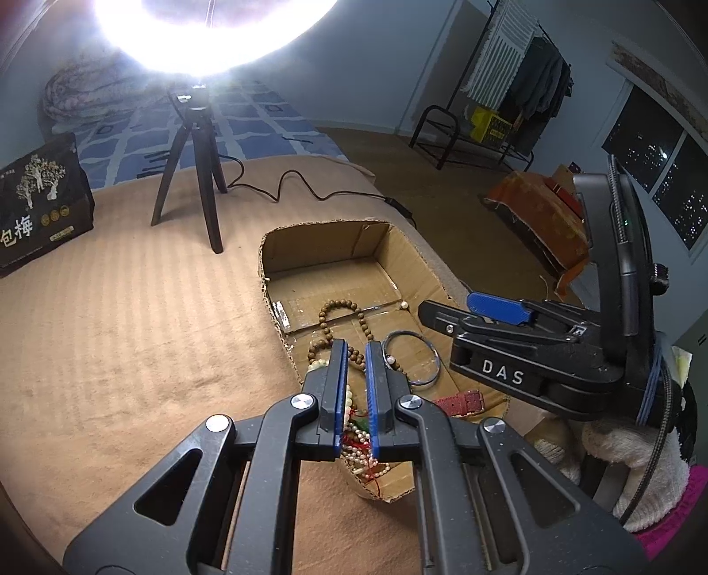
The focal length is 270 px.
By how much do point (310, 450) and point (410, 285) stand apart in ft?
0.89

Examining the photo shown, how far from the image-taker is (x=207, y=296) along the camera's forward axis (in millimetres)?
263

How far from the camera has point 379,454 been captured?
0.07 m

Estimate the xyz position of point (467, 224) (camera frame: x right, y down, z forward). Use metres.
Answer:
(0.550, -0.268, 1.242)

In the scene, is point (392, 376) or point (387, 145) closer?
point (392, 376)

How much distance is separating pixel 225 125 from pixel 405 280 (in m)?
0.63

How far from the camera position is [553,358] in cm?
8.4

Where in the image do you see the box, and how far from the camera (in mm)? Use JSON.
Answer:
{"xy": [275, 247], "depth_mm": 274}

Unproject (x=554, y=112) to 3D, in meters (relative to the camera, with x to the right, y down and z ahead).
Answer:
(1.647, -1.379, 1.471)

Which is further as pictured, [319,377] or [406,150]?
[406,150]

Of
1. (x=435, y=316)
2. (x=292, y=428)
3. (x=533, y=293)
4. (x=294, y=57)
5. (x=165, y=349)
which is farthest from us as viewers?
(x=294, y=57)

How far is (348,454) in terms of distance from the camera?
193mm

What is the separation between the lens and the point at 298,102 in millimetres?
1386

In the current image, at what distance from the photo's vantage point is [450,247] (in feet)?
3.48

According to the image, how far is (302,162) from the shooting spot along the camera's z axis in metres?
0.50

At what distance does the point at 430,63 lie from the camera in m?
1.46

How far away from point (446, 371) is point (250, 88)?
49.36 inches

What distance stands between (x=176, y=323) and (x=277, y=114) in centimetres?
75.2
